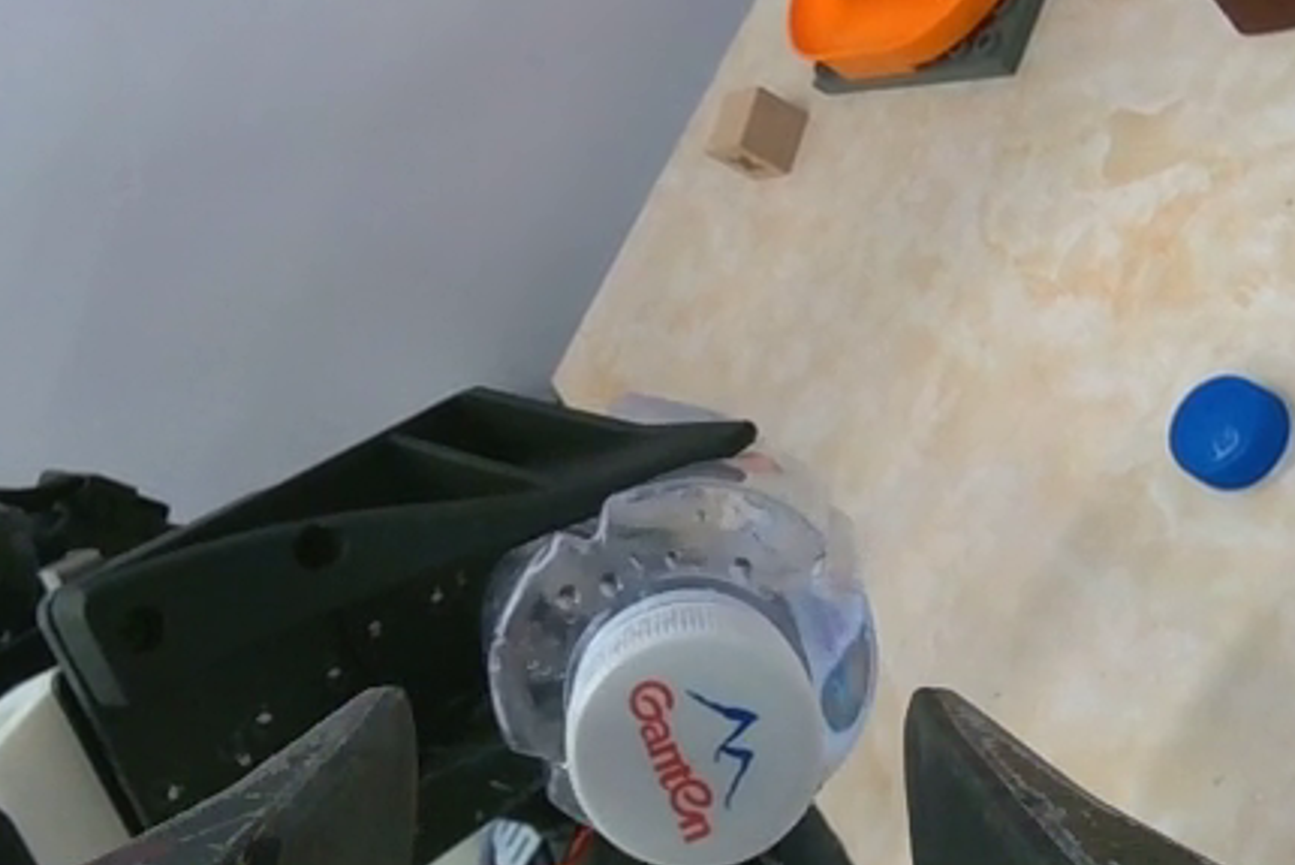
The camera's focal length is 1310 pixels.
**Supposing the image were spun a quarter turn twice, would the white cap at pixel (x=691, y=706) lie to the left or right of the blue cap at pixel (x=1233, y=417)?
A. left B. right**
B. right

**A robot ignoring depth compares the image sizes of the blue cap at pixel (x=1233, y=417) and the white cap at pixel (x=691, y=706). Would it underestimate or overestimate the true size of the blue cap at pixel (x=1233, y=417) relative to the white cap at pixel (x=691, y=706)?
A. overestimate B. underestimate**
B. underestimate

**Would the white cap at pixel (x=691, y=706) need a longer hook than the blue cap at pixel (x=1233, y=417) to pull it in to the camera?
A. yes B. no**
B. no

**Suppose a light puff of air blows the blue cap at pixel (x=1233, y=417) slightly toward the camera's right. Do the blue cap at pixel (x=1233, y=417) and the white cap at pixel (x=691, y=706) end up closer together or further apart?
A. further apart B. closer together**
A. further apart

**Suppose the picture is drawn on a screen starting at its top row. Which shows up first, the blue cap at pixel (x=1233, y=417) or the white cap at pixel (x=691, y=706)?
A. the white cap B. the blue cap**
B. the blue cap

